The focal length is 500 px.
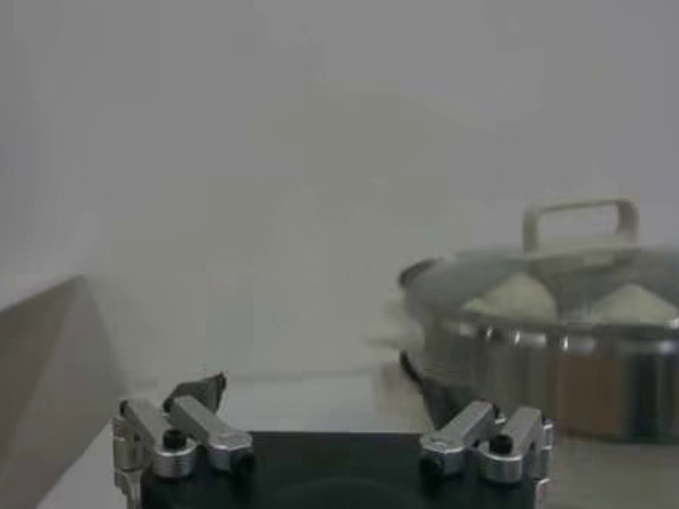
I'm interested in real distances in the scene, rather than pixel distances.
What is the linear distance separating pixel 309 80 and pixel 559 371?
0.566 metres

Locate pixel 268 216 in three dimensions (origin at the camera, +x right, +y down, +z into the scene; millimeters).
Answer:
(-110, -58, 761)

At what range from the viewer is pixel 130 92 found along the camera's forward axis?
736 millimetres

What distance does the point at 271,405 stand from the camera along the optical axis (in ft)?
2.281

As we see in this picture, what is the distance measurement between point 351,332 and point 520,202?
0.320m

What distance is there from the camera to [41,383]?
0.792 m

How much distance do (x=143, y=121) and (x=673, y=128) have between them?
2.556 ft

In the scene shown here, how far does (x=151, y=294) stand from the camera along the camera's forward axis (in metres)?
0.773

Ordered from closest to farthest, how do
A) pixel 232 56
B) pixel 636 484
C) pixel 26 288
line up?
1. pixel 636 484
2. pixel 26 288
3. pixel 232 56

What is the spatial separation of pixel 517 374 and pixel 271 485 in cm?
22.6

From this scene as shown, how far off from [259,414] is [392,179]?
0.391 meters

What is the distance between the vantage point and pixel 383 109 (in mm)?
744

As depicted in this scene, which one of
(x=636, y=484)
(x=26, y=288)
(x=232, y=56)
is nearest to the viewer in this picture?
(x=636, y=484)

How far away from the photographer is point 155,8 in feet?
2.368

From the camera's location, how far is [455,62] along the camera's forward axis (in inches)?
28.94

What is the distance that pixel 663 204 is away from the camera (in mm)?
770

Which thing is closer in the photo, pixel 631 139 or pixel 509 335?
pixel 509 335

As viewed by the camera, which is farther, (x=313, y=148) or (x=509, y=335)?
(x=313, y=148)

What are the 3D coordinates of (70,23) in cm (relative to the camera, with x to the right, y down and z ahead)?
(-40.4, -34.6, 72.2)

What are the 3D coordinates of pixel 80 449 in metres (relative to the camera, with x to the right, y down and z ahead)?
(-0.442, 0.332, 0.802)

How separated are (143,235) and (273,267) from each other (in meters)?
0.211

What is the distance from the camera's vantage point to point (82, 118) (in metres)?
0.739

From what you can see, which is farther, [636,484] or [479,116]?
[479,116]
